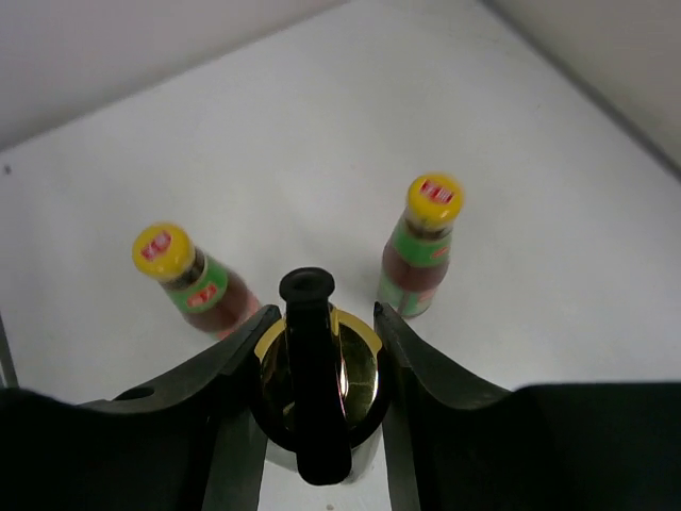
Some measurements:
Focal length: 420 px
1. Along the viewing direction, how far away is the surface at (505, 88) in inches?
20.3
2. How far into the scene is the surface at (122, 272), counting from the camera in inches?
17.2
3. Judge whether the surface at (344, 300) lies more than 10 inches away from the camera. True or false?
True.
4. Would you say the surface at (509, 86) lies more than 10 inches from where the camera is? True or false?
True.
5. Give the 3D distance separating the surface at (664, 293) and the surface at (505, 88). [inches]
11.4
6. When you look at this photo, can you tell me which of the two, the surface at (177, 157) or the surface at (664, 293), is positioned farther away from the camera that took it?
surface at (177, 157)
7. Tell me how far into the scene the surface at (467, 184) sits, measured from the camera. [inches]
18.3
